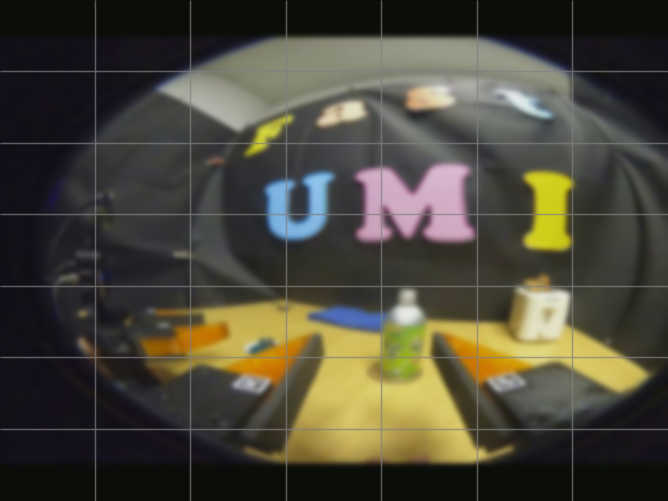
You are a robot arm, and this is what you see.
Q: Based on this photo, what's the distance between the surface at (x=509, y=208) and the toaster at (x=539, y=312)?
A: Roughly 40.4 cm.
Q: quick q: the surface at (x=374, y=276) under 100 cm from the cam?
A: Yes
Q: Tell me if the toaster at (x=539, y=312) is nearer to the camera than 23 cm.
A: No
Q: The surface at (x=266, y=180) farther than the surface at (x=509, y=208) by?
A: Something like 56.4 cm.
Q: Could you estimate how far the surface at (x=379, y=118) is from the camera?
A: Roughly 85.5 cm from the viewpoint.
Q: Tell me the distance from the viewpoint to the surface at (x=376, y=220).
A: That's 83.9 cm.
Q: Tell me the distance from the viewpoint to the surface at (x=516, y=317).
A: It's 47.6 cm away.
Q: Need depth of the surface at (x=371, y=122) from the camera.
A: It's roughly 87.3 cm from the lens.
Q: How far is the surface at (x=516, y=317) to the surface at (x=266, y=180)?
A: My estimate is 128.5 cm.
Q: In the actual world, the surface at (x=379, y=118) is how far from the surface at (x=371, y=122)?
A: That's roughly 3.9 cm.
